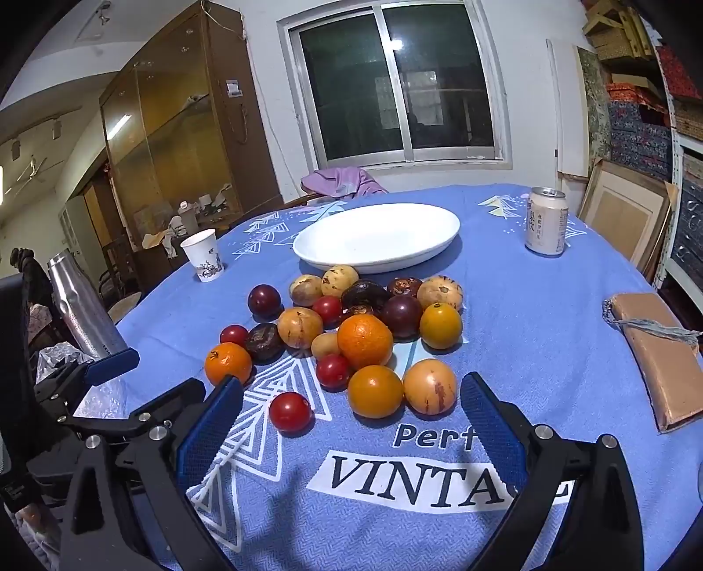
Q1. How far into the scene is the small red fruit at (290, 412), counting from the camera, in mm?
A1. Depth: 172 millimetres.

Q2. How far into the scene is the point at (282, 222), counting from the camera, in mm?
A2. Depth: 672 millimetres.

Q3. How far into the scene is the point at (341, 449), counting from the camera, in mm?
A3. Depth: 165 millimetres.

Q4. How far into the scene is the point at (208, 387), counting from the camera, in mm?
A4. Depth: 233 millimetres.

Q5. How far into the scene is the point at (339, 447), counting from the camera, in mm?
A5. Depth: 166 millimetres.

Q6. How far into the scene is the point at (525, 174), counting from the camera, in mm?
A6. Depth: 1164 millimetres.

